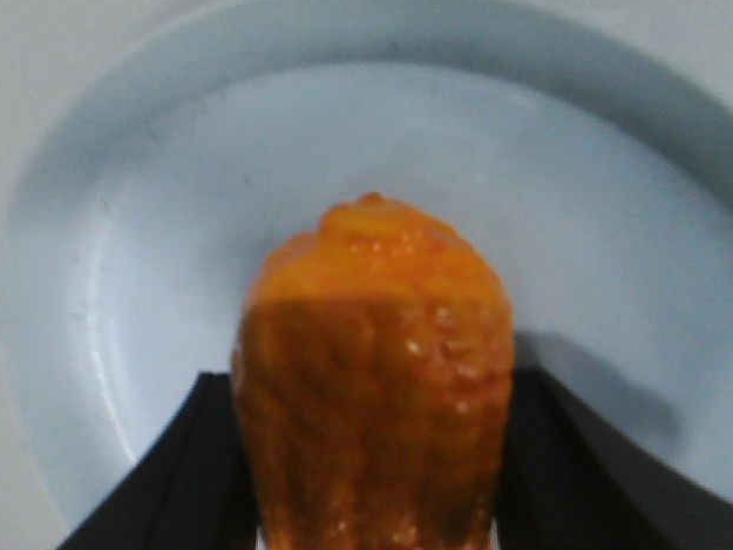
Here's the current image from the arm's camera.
| the point at column 201, row 67 depth (from camera) | 0.12m |
| the point at column 33, row 82 depth (from camera) | 0.13m |
| the point at column 306, row 66 depth (from camera) | 0.11m |
| the point at column 249, row 183 depth (from camera) | 0.12m |
| the point at column 453, row 264 depth (from camera) | 0.09m |
| the point at column 60, row 85 depth (from camera) | 0.13m |
